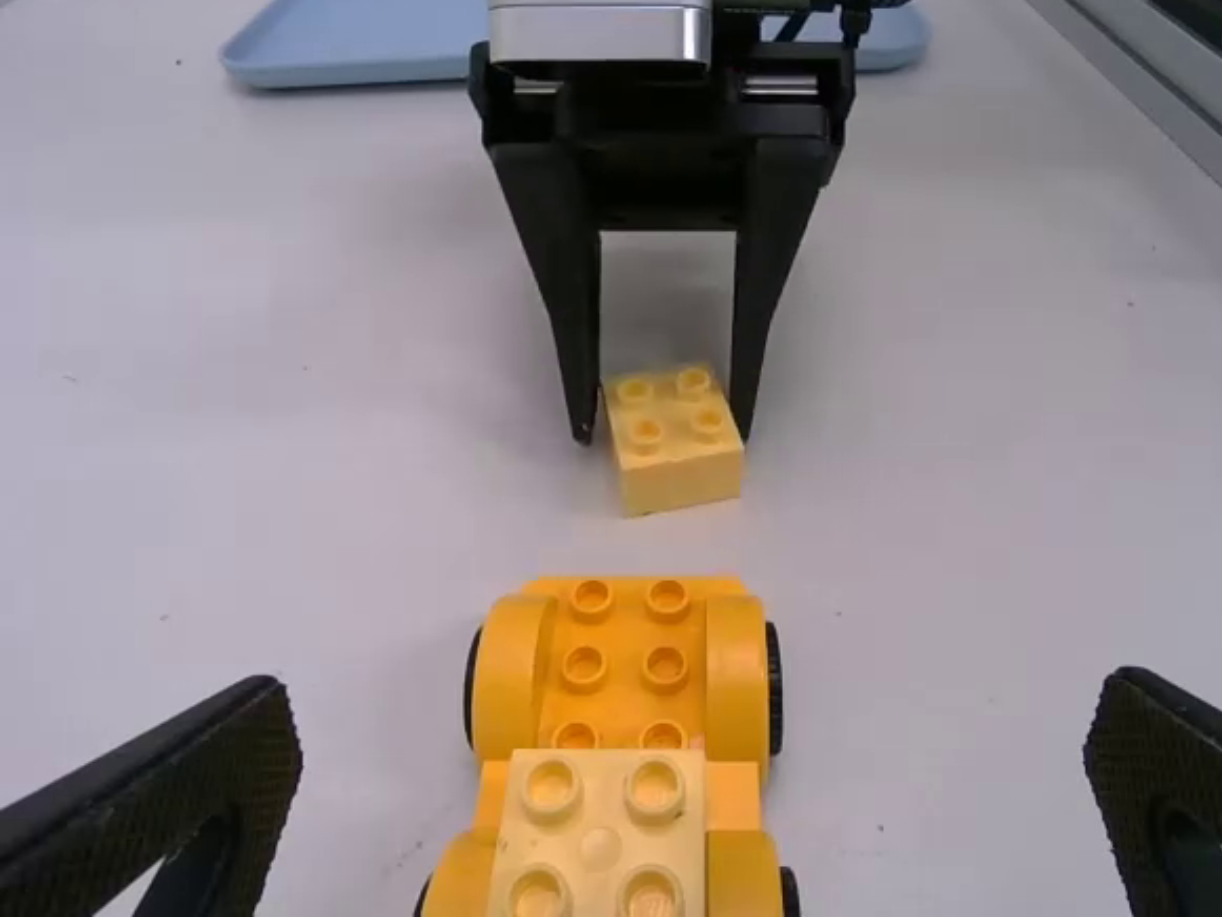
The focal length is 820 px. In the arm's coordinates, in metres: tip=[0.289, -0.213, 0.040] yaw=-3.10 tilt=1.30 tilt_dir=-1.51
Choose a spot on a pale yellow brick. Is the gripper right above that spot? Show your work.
Pale yellow brick: pixel (600, 846)
Spot straight below the gripper: (715, 855)
Error right in the image ~ -0.017 m
Error up in the image ~ 0.001 m
Image right, in the arm's axes = (cos(yaw), sin(yaw)) = (cos(-3.10), sin(-3.10)) = (-0.999, -0.042)
Image up, in the arm's axes = (-sin(yaw), cos(yaw)) = (0.042, -0.999)
Move = error right * image right + error up * image up = -0.017 * (-0.999, -0.042) + 0.001 * (0.042, -0.999) = (0.017, 0.000) m
New position = tip + move = (0.289, -0.213) + (0.017, 0.000) = (0.306, -0.213) m
Length of the move = sqrt(0.017**2 + 0.000**2) = 0.017 m
Lined up (within 0.02 m)? 0.017 < 0.02, so yes
